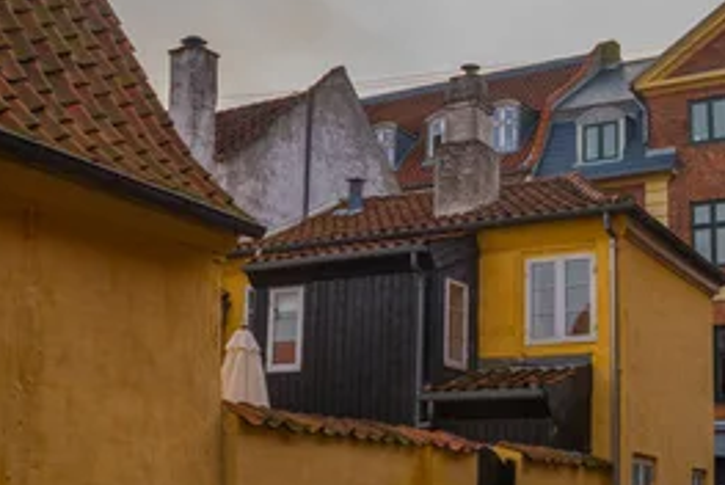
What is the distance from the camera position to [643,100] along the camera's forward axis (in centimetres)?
3263

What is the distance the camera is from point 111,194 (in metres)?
8.05

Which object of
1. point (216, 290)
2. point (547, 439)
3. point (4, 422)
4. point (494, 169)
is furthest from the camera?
point (494, 169)

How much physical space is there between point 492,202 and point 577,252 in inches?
80.7

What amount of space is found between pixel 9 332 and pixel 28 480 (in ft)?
2.93

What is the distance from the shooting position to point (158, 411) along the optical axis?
336 inches

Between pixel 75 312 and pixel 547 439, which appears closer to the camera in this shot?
pixel 75 312

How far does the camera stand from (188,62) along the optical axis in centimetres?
2112

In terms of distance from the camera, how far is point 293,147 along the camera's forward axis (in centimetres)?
2825

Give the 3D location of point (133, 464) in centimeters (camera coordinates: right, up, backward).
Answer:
(-150, -147, -829)

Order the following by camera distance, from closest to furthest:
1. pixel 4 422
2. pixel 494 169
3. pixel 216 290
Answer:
pixel 4 422
pixel 216 290
pixel 494 169

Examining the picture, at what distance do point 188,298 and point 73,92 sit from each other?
1637 mm

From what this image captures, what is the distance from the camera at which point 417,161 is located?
122ft

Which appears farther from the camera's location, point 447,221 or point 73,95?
point 447,221

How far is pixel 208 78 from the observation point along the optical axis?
21.2 m

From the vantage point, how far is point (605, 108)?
33.4m

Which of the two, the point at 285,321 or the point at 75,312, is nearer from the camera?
the point at 75,312

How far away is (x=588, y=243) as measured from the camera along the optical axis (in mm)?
17040

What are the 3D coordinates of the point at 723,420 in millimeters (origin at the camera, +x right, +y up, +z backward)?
(8966, -4415, -29744)

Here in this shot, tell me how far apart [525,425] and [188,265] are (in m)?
8.36

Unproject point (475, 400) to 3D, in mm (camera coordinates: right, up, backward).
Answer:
(1545, -2167, -16705)

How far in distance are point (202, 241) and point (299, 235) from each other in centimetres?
1099

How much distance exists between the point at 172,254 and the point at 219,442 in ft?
4.58
